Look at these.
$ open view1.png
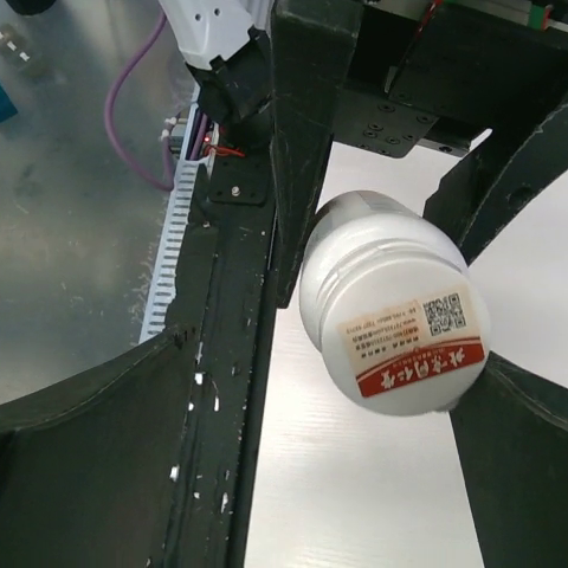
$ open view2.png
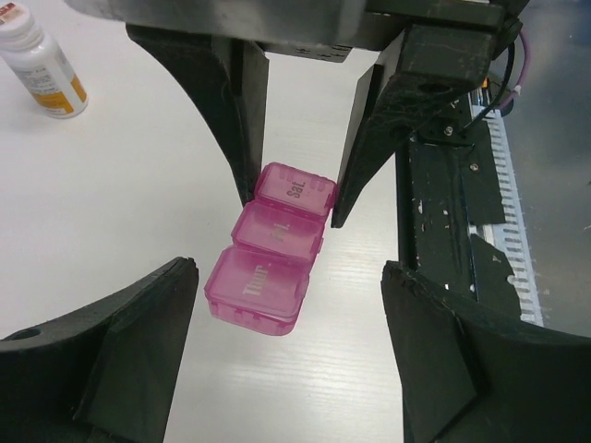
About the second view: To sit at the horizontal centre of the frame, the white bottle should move right.
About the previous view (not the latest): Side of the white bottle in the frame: right.
